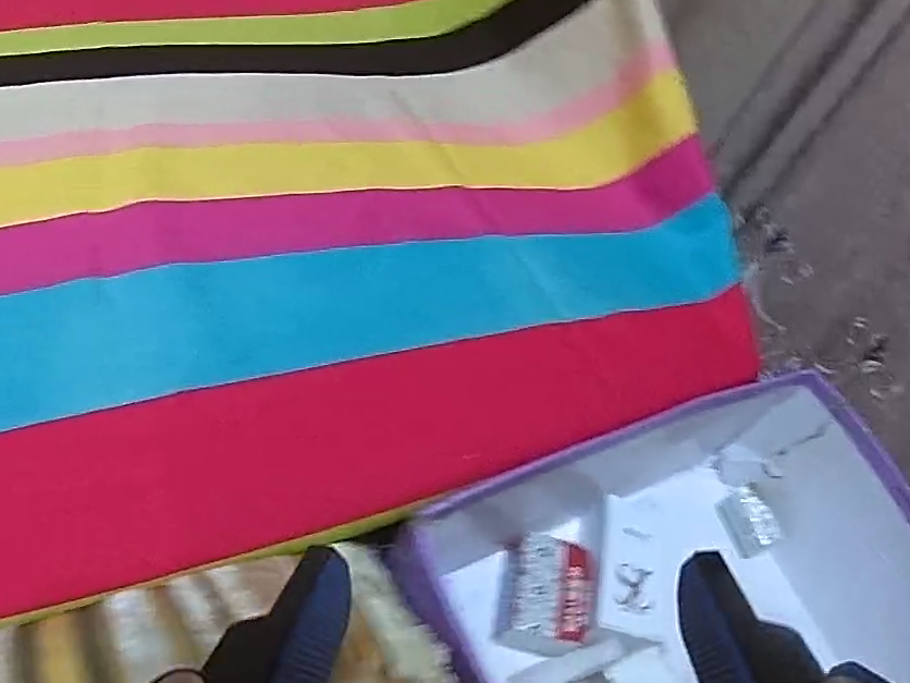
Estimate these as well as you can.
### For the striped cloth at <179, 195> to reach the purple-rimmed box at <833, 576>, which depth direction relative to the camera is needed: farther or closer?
farther

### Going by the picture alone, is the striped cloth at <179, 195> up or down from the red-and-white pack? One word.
up

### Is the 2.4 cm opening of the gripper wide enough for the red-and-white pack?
no

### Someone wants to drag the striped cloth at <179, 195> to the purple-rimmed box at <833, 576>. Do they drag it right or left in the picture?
right

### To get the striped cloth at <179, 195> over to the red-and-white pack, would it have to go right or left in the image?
right

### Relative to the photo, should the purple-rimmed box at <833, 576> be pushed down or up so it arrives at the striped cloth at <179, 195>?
up

